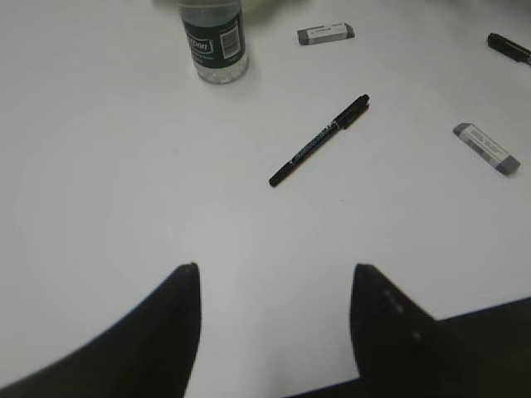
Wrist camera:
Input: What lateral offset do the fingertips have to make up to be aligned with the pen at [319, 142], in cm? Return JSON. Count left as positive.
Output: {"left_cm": -4.7}
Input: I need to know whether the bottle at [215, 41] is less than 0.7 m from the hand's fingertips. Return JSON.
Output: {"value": true}
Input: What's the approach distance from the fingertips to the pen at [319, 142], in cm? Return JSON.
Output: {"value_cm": 27.9}
